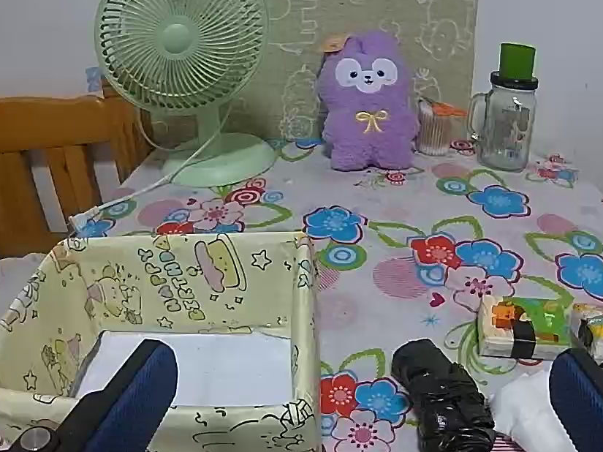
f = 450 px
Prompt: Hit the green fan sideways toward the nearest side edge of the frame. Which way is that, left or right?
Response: left

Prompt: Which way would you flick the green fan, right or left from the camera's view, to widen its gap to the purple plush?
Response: left

